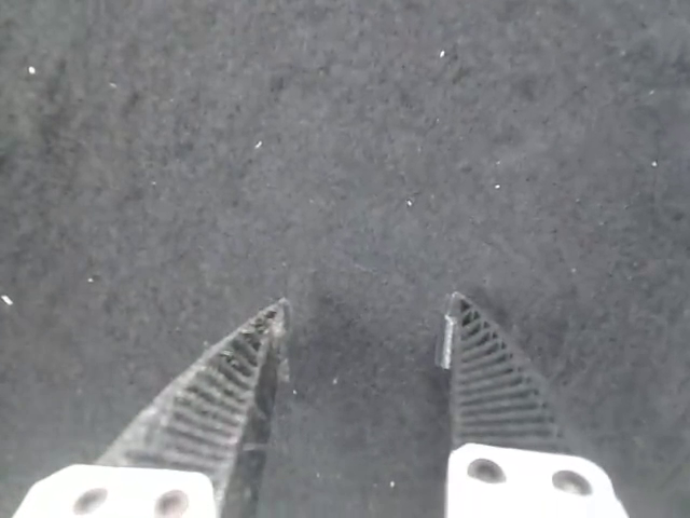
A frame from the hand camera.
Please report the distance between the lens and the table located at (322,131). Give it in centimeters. 13.0
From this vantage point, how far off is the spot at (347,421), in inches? 5.3
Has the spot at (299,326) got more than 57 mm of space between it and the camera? yes
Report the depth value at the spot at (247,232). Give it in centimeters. 13.0
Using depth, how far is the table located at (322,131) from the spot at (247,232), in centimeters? 3.4
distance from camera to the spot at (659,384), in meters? 0.136
